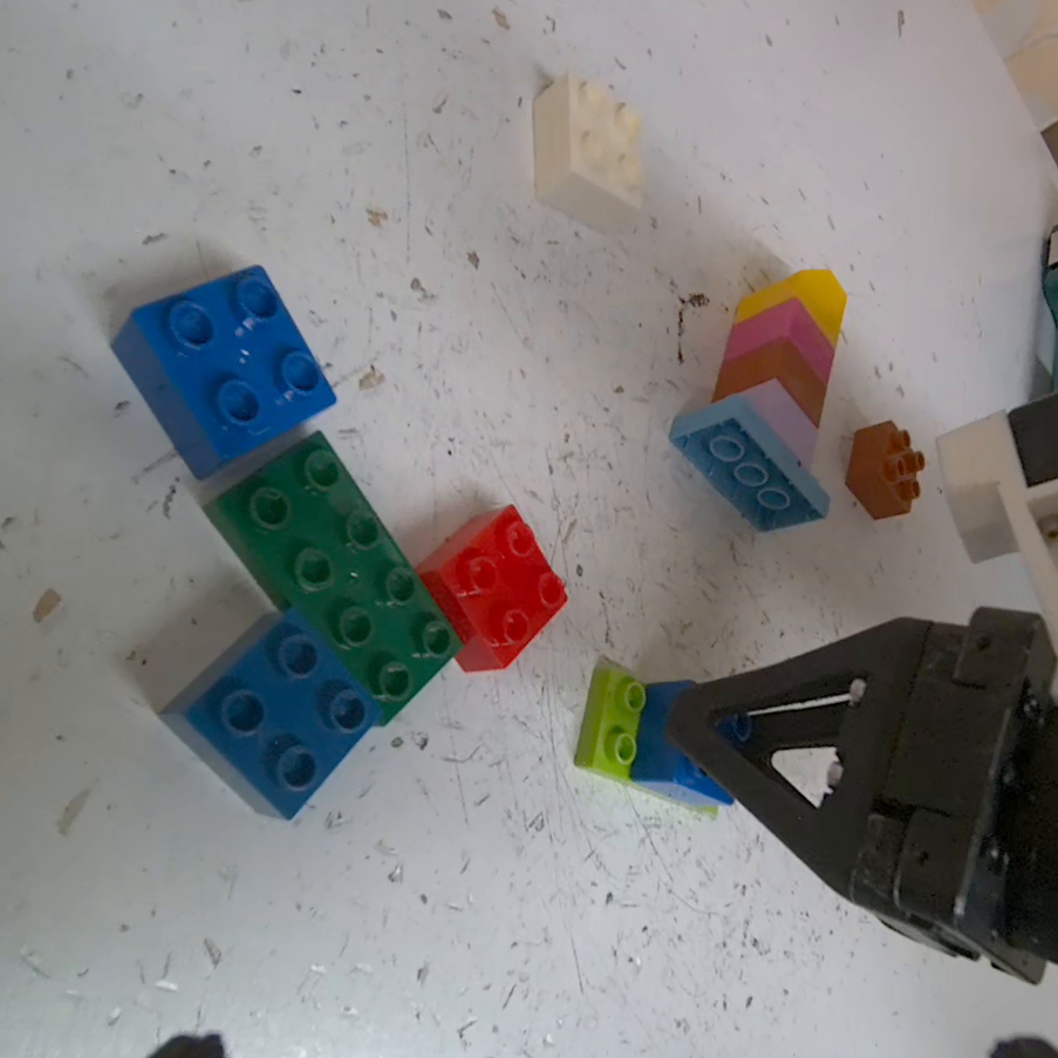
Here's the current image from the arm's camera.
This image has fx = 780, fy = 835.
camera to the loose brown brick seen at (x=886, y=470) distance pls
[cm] 37.5
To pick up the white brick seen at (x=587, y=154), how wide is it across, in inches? 1.4
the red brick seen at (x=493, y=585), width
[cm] 3.3
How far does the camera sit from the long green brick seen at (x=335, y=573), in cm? 18.9
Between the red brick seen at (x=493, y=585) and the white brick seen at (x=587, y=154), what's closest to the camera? red brick
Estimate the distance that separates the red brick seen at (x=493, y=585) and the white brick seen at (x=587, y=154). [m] 0.140
